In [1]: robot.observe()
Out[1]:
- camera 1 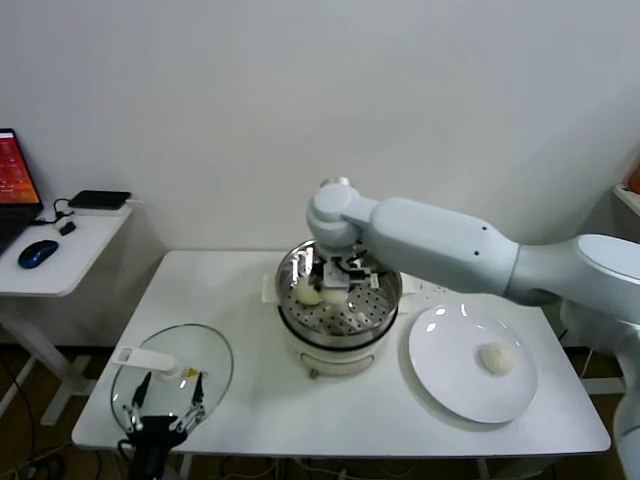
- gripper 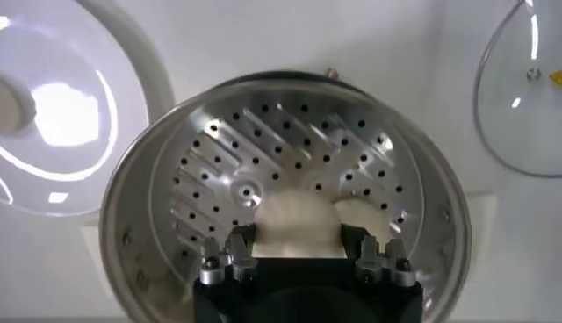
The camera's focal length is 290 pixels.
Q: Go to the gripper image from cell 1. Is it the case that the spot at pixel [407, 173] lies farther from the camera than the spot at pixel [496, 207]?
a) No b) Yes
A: a
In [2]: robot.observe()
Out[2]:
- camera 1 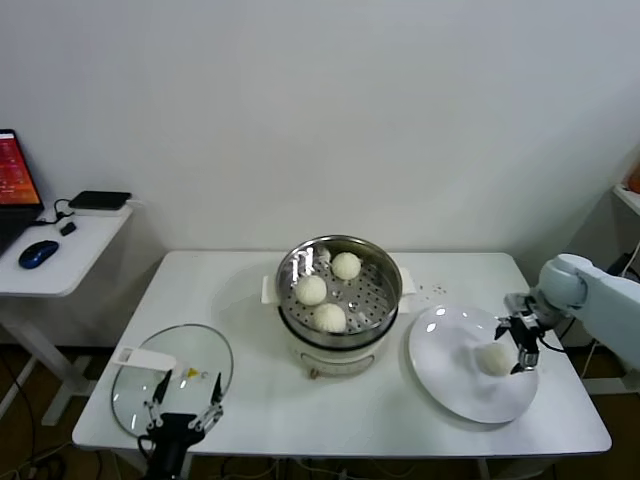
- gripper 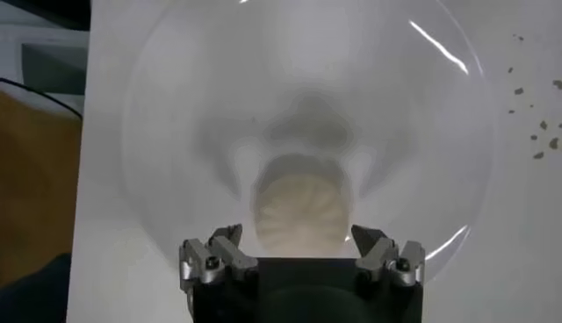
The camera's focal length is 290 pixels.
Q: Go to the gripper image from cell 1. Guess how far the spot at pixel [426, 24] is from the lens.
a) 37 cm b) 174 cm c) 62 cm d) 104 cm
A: a
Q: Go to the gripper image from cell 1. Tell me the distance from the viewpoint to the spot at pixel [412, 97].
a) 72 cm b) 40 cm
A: b
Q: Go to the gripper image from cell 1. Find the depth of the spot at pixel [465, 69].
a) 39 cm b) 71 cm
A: a
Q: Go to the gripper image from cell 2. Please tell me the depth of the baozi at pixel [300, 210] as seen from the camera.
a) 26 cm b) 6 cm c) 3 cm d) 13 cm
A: a
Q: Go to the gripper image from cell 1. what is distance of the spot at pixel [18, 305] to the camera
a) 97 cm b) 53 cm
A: b
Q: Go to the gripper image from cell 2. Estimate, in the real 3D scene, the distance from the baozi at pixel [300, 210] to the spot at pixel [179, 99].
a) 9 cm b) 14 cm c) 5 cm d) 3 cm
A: b
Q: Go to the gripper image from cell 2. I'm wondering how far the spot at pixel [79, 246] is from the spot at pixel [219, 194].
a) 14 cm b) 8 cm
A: a
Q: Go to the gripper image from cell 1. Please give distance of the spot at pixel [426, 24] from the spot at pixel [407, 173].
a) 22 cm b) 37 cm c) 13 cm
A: a
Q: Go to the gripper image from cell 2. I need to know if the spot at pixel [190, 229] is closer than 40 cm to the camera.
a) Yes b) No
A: a
